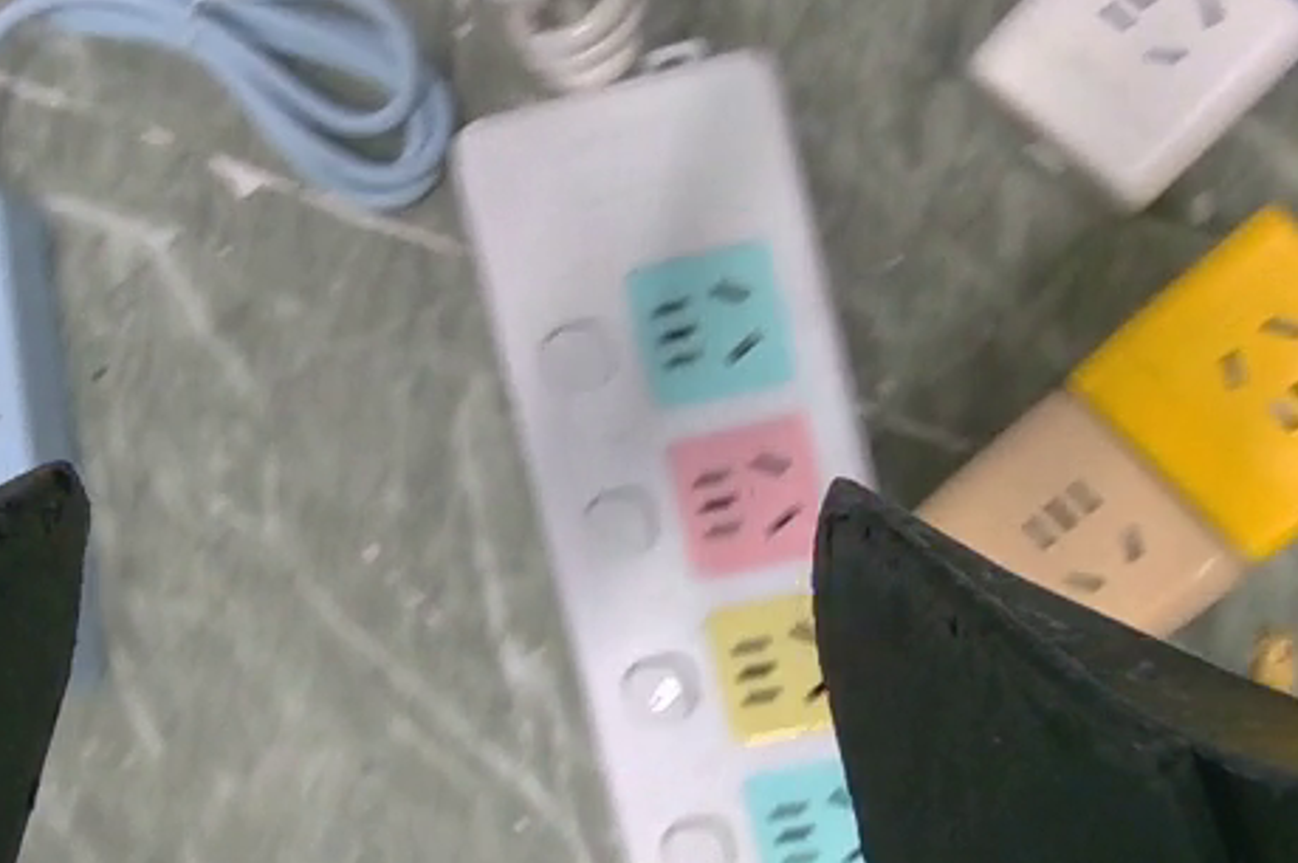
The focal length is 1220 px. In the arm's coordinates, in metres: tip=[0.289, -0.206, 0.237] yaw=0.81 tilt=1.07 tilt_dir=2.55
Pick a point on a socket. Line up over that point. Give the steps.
Socket: pixel (706, 303)
Where the gripper would land: (617, 518)
Error right in the image: about 0.019 m
Error up in the image: about 0.043 m
Image right, in the arm's axes = (cos(yaw), sin(yaw)) = (cos(0.81), sin(0.81)) = (0.689, 0.724)
Image up, in the arm's axes = (-sin(yaw), cos(yaw)) = (-0.724, 0.689)
Move = error right * image right + error up * image up = 0.019 * (0.689, 0.724) + 0.043 * (-0.724, 0.689) = (-0.018, 0.043) m
Goal = tip + move = (0.289, -0.206) + (-0.018, 0.043) = (0.271, -0.163) m
Distance to move = sqrt((-0.018)^2 + 0.043^2) = 0.047 m
Lined up before the move (within 0.02 m)? 0.047 >= 0.02, so no
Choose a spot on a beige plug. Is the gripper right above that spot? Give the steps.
Beige plug: pixel (1053, 503)
Where the gripper would land: (617, 518)
Error right in the image: about 0.091 m
Error up in the image: about 0.004 m
Image right, in the arm's axes = (cos(yaw), sin(yaw)) = (cos(0.81), sin(0.81)) = (0.689, 0.724)
Image up, in the arm's axes = (-sin(yaw), cos(yaw)) = (-0.724, 0.689)
Move = error right * image right + error up * image up = 0.091 * (0.689, 0.724) + 0.004 * (-0.724, 0.689) = (0.060, 0.069) m
Goal = tip + move = (0.289, -0.206) + (0.060, 0.069) = (0.349, -0.137) m
Distance to move = sqrt(0.060^2 + 0.069^2) = 0.091 m
Lined up (within 0.02 m)? 0.091 >= 0.02, so no
